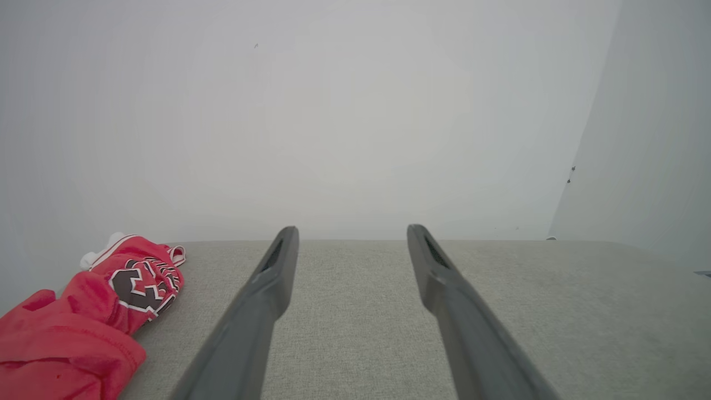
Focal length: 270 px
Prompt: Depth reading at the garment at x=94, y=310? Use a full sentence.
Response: Relative to the camera, the garment at x=94, y=310 sits at a depth of 21.2 centimetres.

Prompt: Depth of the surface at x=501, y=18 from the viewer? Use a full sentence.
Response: Looking through the camera, the surface at x=501, y=18 is about 55.9 centimetres away.

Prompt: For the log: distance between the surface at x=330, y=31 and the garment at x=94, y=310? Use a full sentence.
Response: The segment joining the surface at x=330, y=31 and the garment at x=94, y=310 has a length of 53.5 centimetres.

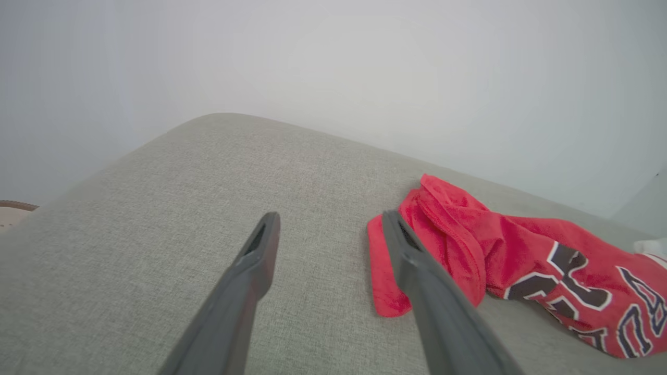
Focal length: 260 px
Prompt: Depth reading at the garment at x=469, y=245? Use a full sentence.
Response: Relative to the camera, the garment at x=469, y=245 sits at a depth of 21.6 centimetres.

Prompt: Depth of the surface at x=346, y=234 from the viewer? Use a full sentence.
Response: Looking through the camera, the surface at x=346, y=234 is about 26.4 centimetres away.

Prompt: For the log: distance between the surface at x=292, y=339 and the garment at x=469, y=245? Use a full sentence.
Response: The segment joining the surface at x=292, y=339 and the garment at x=469, y=245 has a length of 16.1 centimetres.

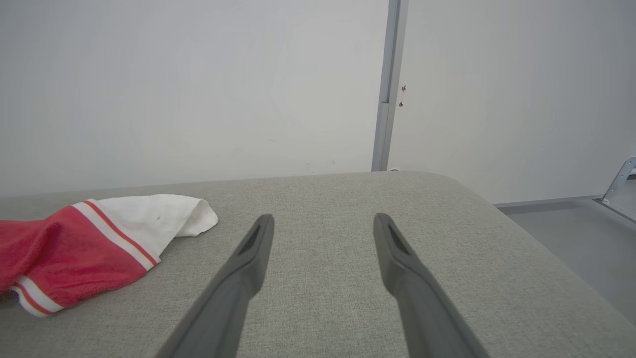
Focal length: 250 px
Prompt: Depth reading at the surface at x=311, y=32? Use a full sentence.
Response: Relative to the camera, the surface at x=311, y=32 sits at a depth of 48.3 centimetres.

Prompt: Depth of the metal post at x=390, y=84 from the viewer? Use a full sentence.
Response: Looking through the camera, the metal post at x=390, y=84 is about 57.5 centimetres away.

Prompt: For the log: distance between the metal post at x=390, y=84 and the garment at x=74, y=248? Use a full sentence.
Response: The segment joining the metal post at x=390, y=84 and the garment at x=74, y=248 has a length of 60.1 centimetres.

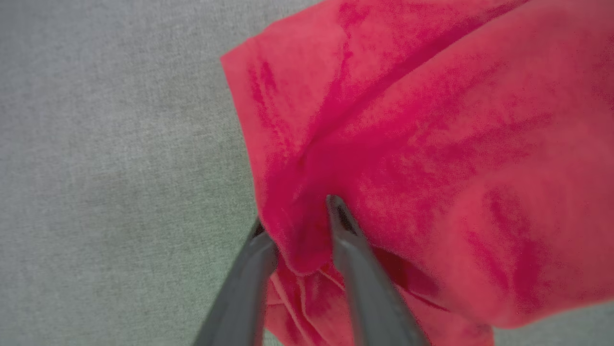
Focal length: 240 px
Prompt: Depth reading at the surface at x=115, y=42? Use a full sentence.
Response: Relative to the camera, the surface at x=115, y=42 sits at a depth of 16.8 centimetres.

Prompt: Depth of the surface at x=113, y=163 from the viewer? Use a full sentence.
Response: Looking through the camera, the surface at x=113, y=163 is about 15.6 centimetres away.

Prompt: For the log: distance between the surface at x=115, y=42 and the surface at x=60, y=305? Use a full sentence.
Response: The segment joining the surface at x=115, y=42 and the surface at x=60, y=305 has a length of 19.2 centimetres.

